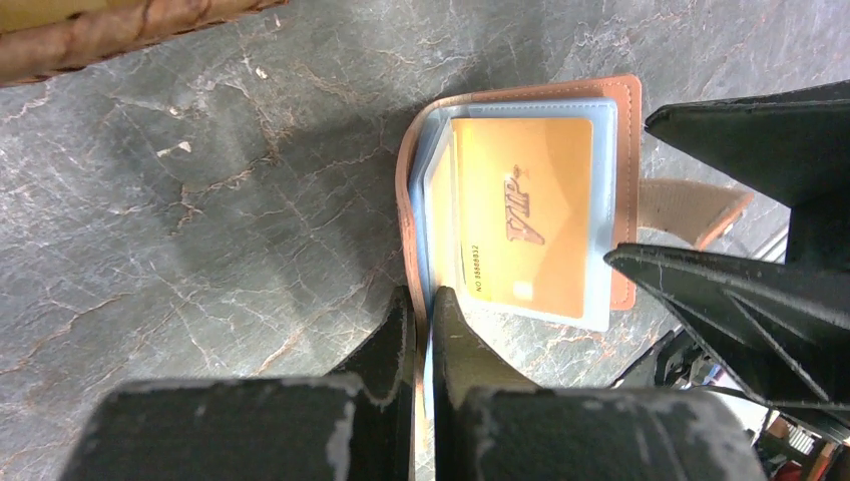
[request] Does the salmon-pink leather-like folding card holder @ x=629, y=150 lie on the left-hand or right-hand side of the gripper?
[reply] right
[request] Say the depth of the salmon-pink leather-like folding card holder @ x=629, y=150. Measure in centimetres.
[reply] 14.3
